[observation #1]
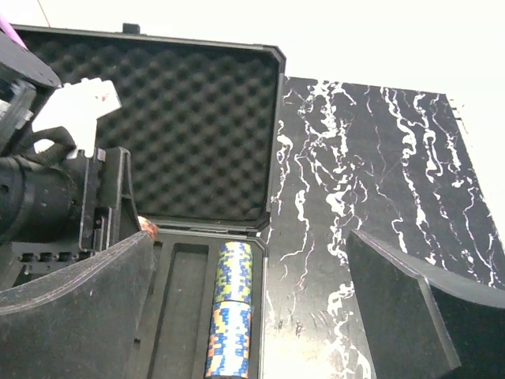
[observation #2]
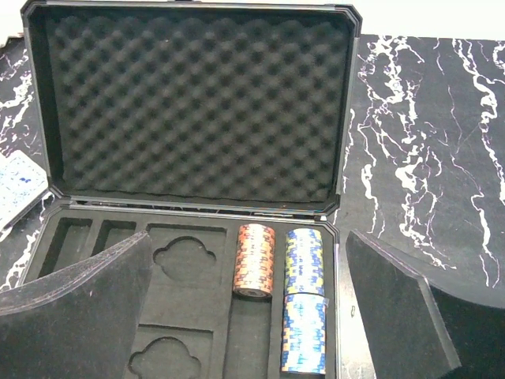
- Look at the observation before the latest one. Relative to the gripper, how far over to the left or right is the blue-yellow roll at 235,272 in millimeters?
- left 17 mm
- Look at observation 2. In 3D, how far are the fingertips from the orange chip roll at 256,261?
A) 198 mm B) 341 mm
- A
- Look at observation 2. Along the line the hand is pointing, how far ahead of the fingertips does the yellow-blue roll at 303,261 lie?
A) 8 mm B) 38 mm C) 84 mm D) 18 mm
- C
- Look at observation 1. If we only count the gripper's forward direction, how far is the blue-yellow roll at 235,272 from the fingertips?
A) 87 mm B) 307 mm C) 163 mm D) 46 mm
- A
